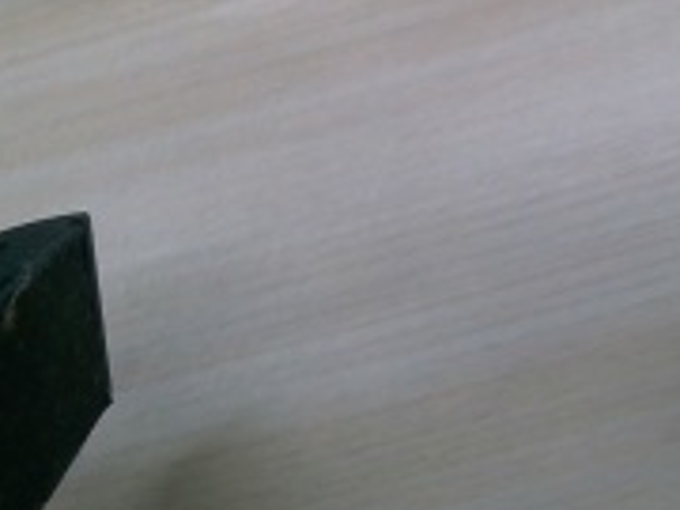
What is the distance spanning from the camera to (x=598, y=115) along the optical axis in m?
0.120

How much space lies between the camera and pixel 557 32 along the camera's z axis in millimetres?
127

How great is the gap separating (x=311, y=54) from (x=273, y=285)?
40 mm

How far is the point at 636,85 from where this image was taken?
0.397ft

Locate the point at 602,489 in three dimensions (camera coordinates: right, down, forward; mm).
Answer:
(32, 28, 99)

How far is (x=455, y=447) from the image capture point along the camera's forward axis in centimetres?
10.4

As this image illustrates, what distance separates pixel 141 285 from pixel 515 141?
0.058 meters

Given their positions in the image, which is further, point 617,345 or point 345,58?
point 345,58

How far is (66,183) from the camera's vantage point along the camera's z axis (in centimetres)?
12.9

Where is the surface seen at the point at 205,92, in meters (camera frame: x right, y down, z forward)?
(-0.021, -0.026, 0.133)

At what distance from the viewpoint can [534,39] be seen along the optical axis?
0.418ft

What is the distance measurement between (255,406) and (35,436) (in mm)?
35

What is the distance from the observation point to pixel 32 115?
13.6 cm

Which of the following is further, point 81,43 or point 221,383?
point 81,43

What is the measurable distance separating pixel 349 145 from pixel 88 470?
57 mm

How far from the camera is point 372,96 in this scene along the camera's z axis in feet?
0.419

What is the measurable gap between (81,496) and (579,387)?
0.212 ft

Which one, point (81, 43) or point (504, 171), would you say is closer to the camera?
point (504, 171)

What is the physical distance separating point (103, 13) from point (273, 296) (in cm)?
6.3

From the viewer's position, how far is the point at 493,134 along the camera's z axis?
0.121 metres

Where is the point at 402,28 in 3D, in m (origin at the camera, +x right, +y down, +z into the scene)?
(0.010, -0.037, 0.132)
